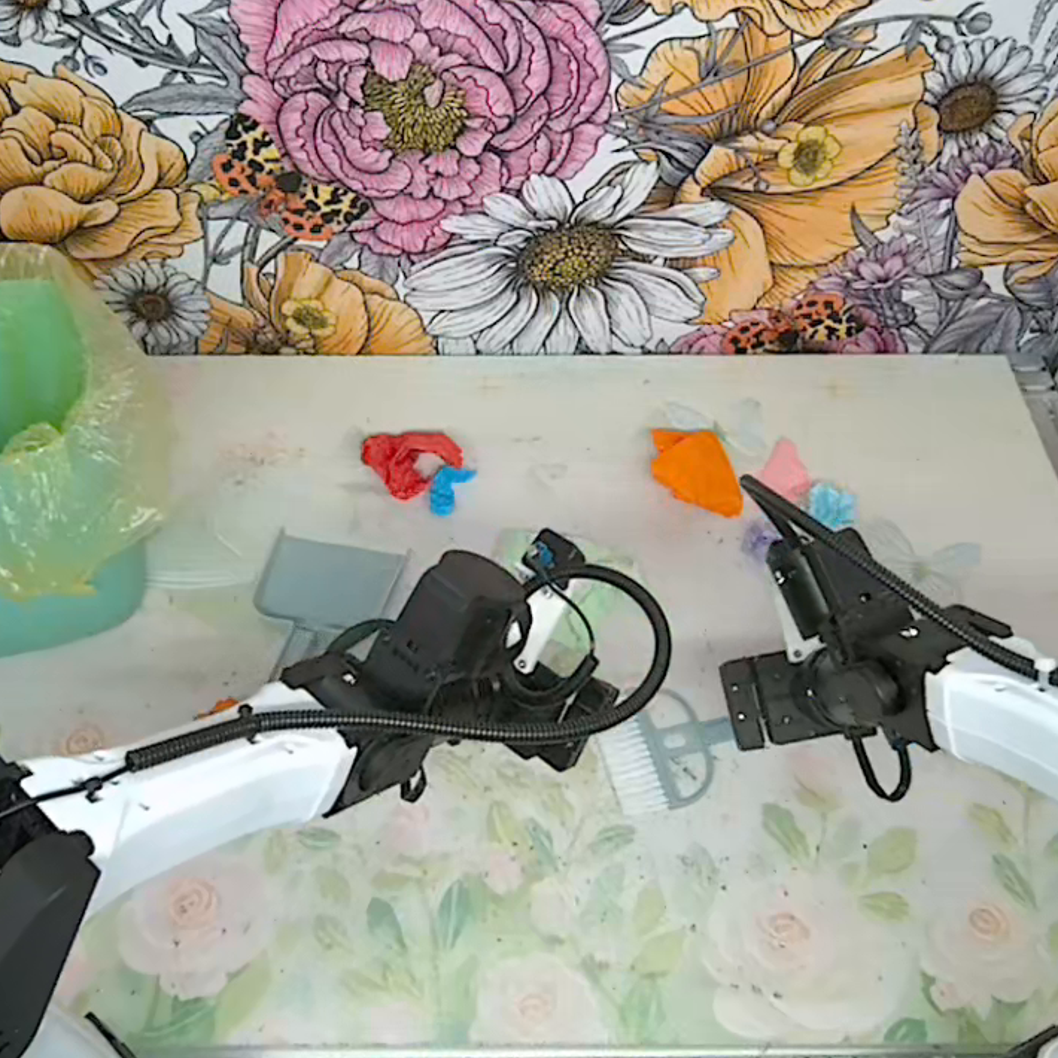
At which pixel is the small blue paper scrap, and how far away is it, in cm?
(440, 495), 110.9 cm
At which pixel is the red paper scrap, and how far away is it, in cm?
(392, 455), 109.6 cm
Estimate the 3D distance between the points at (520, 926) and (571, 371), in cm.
59.8
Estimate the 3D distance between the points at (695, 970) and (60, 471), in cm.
59.3
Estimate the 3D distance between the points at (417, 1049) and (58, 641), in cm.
46.2
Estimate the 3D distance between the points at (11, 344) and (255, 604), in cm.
30.3
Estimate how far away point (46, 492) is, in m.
0.81
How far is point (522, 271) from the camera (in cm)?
117.7
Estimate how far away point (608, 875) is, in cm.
88.4
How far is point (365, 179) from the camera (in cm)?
108.6
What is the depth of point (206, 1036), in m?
0.81
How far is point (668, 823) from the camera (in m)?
0.91
